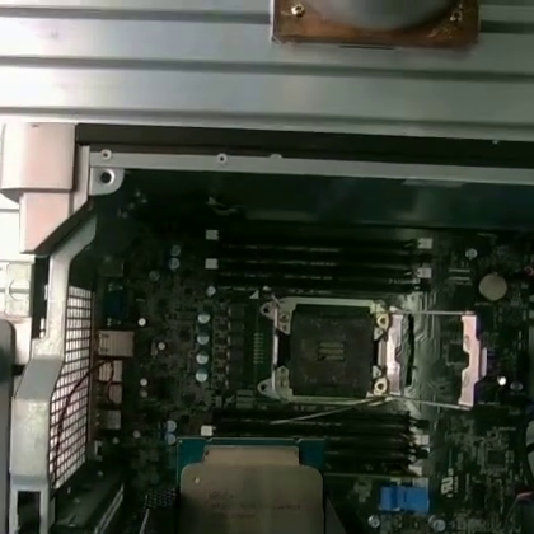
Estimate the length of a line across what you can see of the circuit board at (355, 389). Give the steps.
Actual span: about 29.2 cm
Edges: (111, 371), (523, 403)
Span in the image = sqrt((523 - 111)^2 + (403 - 371)^2) = 413 px
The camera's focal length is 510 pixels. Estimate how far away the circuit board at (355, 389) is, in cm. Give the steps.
Depth = focal length * actual span / span in the image = 510 * 29.2 / 413 = 36.1 cm
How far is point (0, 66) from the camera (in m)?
0.391
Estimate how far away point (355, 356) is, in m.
0.359
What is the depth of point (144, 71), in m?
0.390
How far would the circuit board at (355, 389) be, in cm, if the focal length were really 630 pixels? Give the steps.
Depth = focal length * actual span / span in the image = 630 * 29.2 / 413 = 44.5 cm
